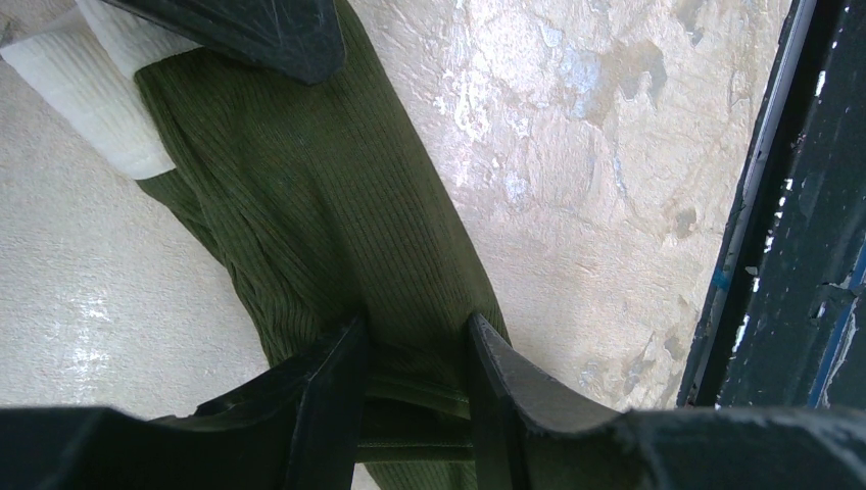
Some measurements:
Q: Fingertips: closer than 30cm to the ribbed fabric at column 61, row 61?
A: yes
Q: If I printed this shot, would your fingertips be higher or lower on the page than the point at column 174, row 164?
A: lower
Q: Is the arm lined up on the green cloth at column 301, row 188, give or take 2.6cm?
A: no
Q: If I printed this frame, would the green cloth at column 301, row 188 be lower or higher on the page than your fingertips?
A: higher
